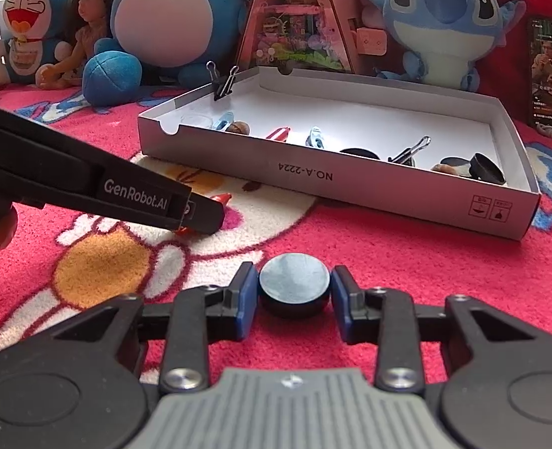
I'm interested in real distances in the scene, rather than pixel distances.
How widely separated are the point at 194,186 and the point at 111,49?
349 millimetres

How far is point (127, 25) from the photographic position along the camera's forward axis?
43.0cm

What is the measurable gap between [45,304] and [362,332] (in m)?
0.155

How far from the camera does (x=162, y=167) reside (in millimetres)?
283

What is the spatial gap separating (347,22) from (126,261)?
1.269 ft

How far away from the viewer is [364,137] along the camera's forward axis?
12.67 inches

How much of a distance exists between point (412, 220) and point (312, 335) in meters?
0.111

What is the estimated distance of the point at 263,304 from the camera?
0.491 feet

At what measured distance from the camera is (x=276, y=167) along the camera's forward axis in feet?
0.805

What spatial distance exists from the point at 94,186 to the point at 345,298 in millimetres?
82

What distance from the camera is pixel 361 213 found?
0.759 ft

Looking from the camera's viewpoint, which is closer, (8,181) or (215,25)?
(8,181)

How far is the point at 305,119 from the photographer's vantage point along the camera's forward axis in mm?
363

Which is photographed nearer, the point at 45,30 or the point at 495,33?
the point at 495,33

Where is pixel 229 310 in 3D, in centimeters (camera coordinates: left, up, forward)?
(1.3, -2.4, 10.1)

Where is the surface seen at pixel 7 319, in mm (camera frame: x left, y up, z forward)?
(137, -53, 150)

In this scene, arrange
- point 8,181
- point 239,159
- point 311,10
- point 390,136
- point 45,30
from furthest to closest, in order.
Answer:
point 45,30
point 311,10
point 390,136
point 239,159
point 8,181

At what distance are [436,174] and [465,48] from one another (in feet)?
0.814

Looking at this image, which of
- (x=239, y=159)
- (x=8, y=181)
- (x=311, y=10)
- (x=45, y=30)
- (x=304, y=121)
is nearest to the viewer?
(x=8, y=181)

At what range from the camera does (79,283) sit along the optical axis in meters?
0.177

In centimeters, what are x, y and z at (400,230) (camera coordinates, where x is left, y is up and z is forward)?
(-7.5, -0.4, 21.7)

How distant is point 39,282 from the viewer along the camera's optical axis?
0.569 feet

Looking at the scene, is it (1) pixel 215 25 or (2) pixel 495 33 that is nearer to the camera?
(2) pixel 495 33
